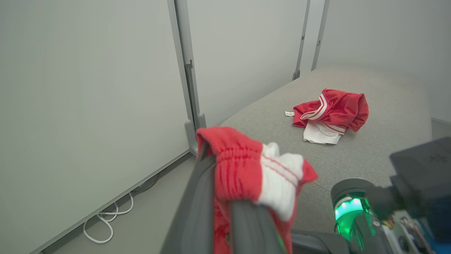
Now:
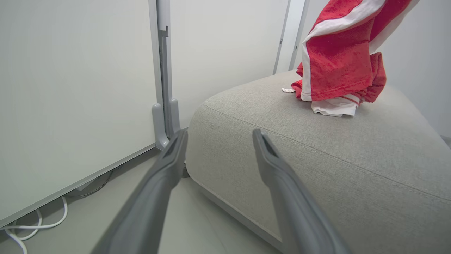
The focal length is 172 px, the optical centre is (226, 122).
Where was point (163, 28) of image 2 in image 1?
[188, 62]
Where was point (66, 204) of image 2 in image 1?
[132, 197]
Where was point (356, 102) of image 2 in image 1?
[341, 131]
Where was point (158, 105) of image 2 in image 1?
[189, 121]
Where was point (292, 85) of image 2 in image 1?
[294, 108]
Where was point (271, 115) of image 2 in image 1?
[269, 142]
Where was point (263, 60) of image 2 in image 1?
[284, 59]
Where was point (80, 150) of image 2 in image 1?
[138, 161]
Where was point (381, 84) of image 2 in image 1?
[363, 118]
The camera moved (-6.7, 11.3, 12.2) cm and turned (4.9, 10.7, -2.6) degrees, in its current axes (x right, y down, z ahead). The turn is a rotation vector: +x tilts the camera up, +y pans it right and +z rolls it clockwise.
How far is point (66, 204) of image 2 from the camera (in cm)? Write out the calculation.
Same point in image 1: (132, 197)
Lens distortion: too large to triangulate
Depth by eye ~ 48.6 cm
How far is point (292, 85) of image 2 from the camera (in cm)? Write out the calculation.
Same point in image 1: (294, 108)
Lens distortion: small
Corrected for the turn = (294, 108) rotated by (-4.9, -10.7, 2.6) degrees = (259, 125)
Disparity in y = 125 - 85 = 40 px
Pixels from centre = 125 - 122 = 3 px
Depth = (focal length * move down - pixels from centre * move ahead) / disparity = (172 * 11.3 - 3 * 12.2) / 40 = (1943.6 - 36.6) / 40 = 1907 / 40 = 47.7 cm
